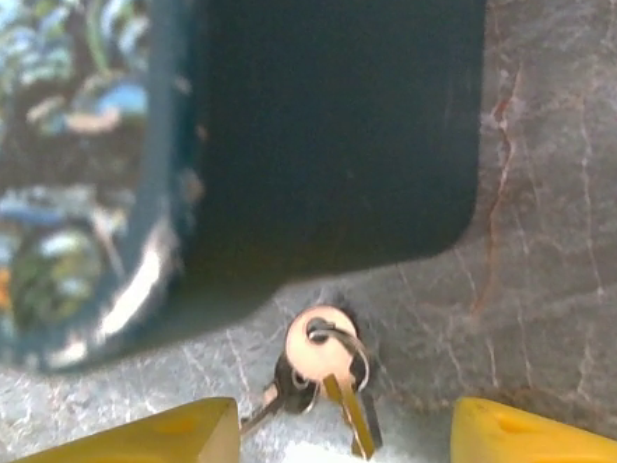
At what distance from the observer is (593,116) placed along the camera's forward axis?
0.277ft

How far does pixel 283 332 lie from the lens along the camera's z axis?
0.117 meters

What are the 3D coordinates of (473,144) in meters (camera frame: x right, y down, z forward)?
(0.028, -0.015, 0.092)

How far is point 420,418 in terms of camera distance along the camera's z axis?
102 mm

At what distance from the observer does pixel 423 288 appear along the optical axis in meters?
0.100

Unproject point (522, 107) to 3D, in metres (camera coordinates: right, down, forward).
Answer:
(0.036, -0.021, 0.090)

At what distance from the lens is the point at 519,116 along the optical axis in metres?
0.090

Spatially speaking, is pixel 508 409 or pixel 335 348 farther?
pixel 335 348

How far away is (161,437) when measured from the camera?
0.078 metres

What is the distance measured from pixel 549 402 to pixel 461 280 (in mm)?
25

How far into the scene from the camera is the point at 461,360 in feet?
0.319

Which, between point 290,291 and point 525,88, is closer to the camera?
point 525,88

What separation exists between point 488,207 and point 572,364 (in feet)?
0.096

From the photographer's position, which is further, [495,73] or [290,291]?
[290,291]

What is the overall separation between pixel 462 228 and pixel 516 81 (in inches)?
1.05

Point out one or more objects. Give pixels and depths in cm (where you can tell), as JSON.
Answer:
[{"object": "key", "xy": [328, 355], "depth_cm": 10.9}, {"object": "box", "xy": [339, 70]}]

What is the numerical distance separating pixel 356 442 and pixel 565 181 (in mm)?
63

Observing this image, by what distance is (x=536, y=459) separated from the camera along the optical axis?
6.9cm
